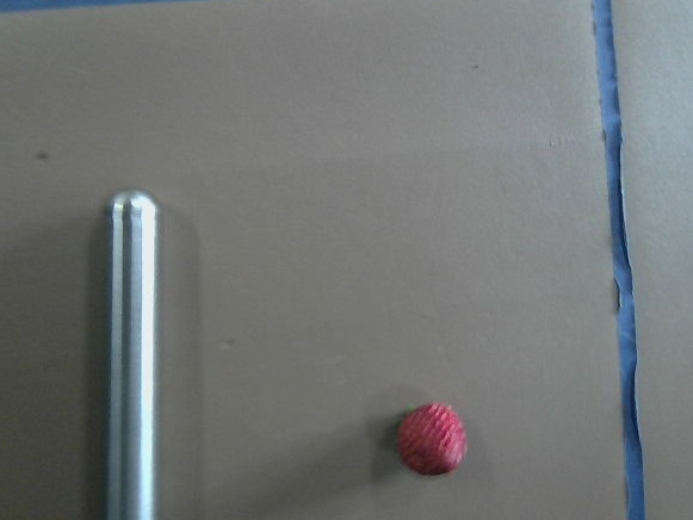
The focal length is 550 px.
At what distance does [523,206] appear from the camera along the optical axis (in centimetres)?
26.9

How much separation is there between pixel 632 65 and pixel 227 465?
0.900 ft

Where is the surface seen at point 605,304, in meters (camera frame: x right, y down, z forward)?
(0.129, 0.022, 0.277)

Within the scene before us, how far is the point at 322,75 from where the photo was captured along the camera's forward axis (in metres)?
0.253

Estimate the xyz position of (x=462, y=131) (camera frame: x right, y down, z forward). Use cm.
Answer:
(5.5, -6.1, 26.3)

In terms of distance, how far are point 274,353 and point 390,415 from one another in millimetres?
63

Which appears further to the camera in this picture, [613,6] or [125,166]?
[613,6]

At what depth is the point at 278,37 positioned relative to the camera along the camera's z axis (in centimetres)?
25.0

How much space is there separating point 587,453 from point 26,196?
291mm

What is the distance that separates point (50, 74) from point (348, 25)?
13.2 centimetres

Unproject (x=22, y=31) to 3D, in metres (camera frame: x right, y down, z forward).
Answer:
(-0.139, -0.098, 0.236)

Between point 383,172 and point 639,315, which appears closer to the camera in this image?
point 383,172

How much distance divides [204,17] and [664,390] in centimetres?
28.8

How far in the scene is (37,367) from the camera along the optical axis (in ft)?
0.795

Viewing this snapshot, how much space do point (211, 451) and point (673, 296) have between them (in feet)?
0.787

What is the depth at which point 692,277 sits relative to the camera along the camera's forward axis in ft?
0.929

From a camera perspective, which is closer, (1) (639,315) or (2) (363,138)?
(2) (363,138)

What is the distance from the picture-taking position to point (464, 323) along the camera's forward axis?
268mm

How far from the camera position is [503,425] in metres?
0.273

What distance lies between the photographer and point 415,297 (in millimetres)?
264

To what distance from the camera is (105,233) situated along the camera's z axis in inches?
9.59
